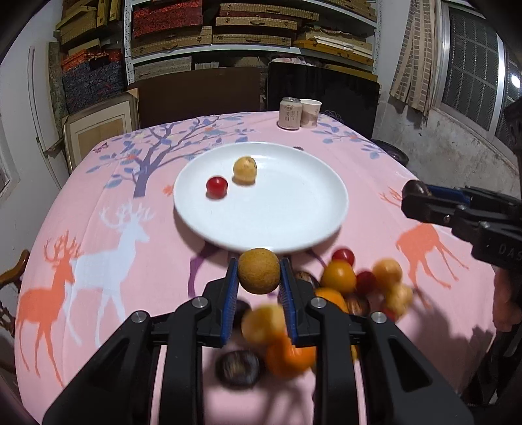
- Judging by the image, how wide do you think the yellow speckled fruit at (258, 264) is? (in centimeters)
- 2.3 centimeters
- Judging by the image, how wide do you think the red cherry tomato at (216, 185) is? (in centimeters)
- 3.1 centimeters
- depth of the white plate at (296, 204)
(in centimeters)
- 29.7 centimeters
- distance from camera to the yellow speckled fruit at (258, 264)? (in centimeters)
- 10.7 centimeters
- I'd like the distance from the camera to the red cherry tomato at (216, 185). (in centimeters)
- 28.0 centimeters
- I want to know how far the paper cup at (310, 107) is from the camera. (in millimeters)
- 512 millimeters
